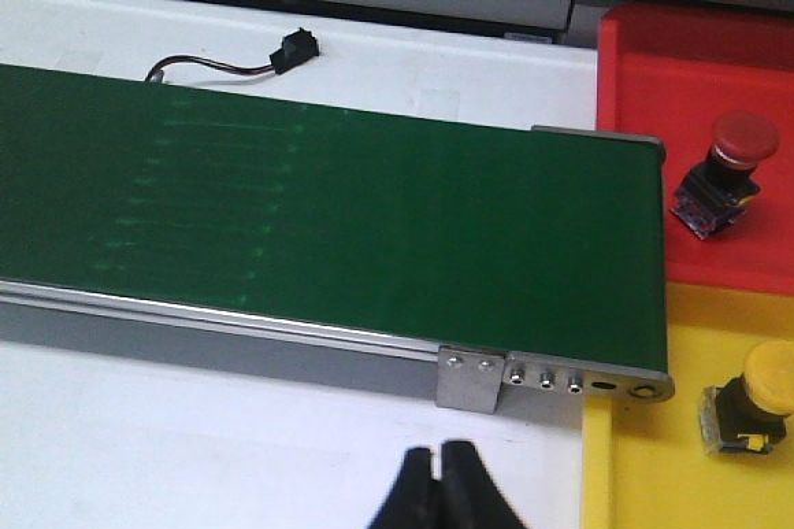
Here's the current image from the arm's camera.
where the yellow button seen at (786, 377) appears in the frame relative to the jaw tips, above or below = above
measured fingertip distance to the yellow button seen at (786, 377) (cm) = 25.0
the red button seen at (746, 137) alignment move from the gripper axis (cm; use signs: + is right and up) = (17.7, 3.0)
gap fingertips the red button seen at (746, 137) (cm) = 34.5
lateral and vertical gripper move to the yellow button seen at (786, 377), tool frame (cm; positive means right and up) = (16.0, -6.6)
